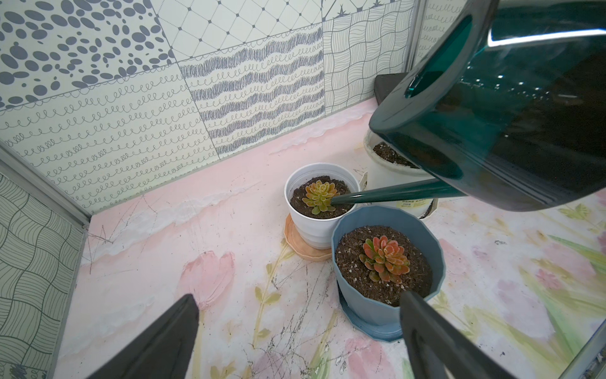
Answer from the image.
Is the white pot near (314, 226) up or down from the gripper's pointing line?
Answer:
down
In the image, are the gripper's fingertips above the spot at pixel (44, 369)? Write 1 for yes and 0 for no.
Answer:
1
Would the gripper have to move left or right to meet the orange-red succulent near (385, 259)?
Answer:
right
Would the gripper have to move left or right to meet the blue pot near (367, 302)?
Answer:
right
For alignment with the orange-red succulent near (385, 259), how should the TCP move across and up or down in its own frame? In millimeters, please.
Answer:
right: 114 millimeters and down: 121 millimeters
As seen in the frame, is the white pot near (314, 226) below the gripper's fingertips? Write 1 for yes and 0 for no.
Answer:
0
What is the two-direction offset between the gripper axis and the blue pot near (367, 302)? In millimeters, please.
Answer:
right: 77 millimeters and down: 130 millimeters
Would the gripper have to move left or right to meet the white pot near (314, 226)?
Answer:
right
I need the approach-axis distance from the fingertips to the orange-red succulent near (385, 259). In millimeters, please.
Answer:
roughly 146 millimeters
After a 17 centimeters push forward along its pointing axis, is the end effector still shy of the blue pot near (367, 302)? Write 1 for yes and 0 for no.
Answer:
0
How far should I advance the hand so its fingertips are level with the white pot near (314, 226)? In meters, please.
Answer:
roughly 0.207 meters
